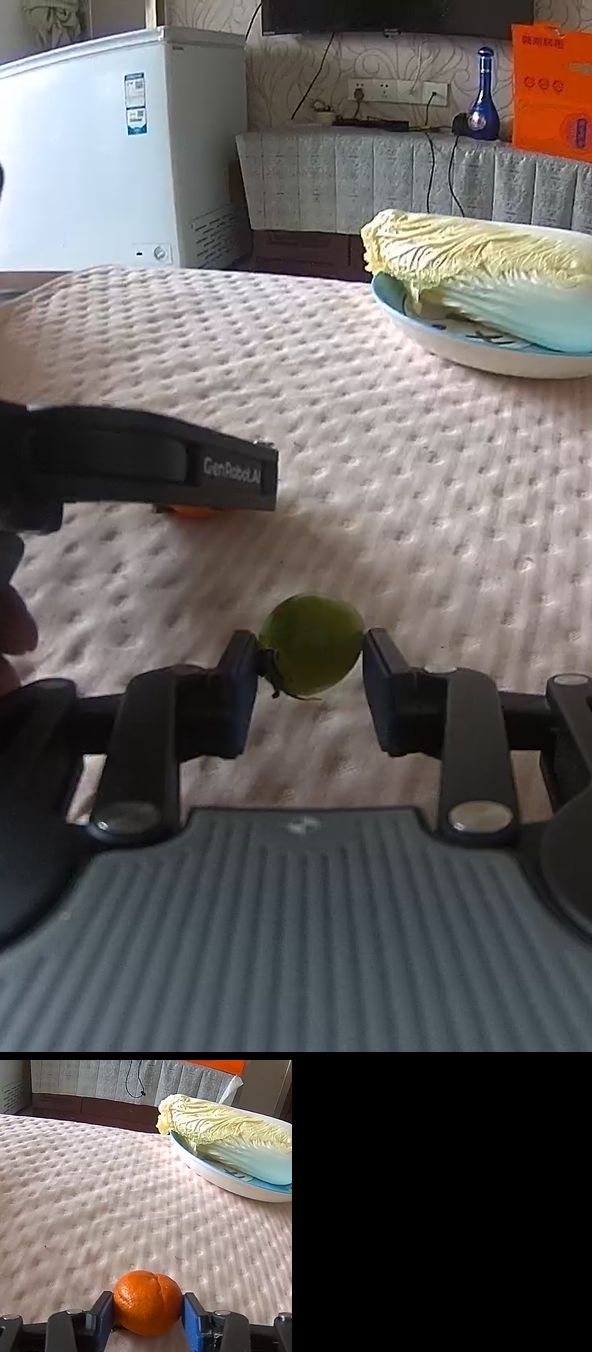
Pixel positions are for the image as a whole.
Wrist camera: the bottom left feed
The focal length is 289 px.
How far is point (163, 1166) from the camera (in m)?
0.334
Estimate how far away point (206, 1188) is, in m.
0.313
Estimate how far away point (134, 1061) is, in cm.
136.2
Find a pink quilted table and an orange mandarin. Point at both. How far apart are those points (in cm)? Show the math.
Pink quilted table: at (33, 1206), depth ~ 22.9 cm
Orange mandarin: at (147, 1307), depth ~ 13.0 cm
Difference across the image ~ 11.2 cm
Depth difference = 22.9 - 13.0 = 9.9 cm
Distance = sqrt(difference across the image**2 + depth difference**2) = sqrt(11.2**2 + 9.9**2) = 14.9 cm
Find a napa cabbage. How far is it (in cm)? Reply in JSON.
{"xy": [233, 1137], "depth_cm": 31.3}
